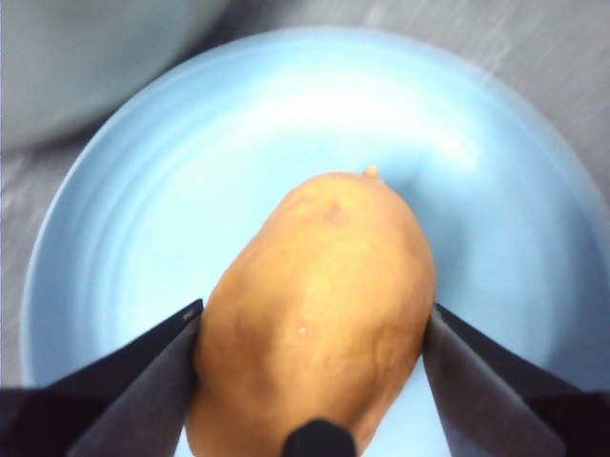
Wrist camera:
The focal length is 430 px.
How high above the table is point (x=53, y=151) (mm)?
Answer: Its height is 0 millimeters.
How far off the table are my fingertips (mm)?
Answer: The tips are 33 millimeters up.
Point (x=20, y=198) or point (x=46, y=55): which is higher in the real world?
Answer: Point (x=46, y=55) is higher.
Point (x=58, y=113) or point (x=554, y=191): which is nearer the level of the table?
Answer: Point (x=554, y=191) is lower.
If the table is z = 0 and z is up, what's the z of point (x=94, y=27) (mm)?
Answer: Its height is 30 millimeters.
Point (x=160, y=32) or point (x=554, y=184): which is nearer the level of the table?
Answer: Point (x=554, y=184) is lower.
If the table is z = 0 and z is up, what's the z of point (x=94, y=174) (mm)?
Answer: It's 20 millimeters up.
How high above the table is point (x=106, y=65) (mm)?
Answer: It's 34 millimeters up.
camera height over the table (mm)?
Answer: The camera is at 168 millimeters.
